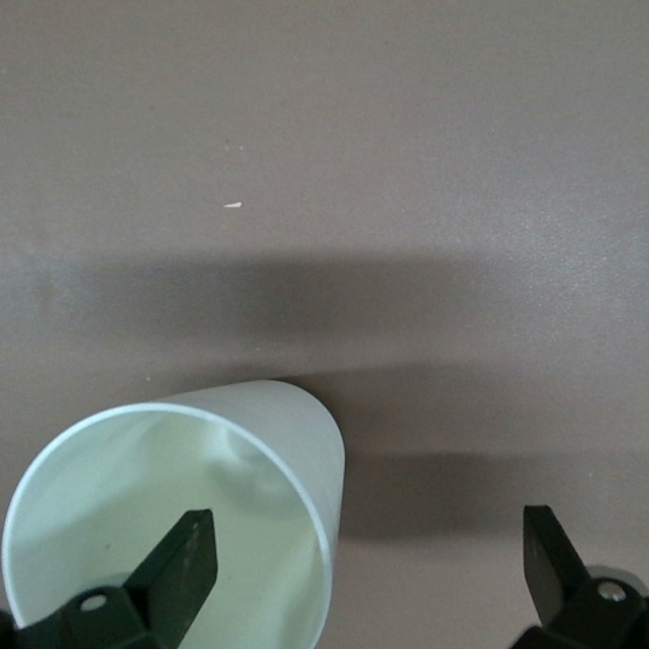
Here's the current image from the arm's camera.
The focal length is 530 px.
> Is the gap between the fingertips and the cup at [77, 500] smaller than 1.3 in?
No.
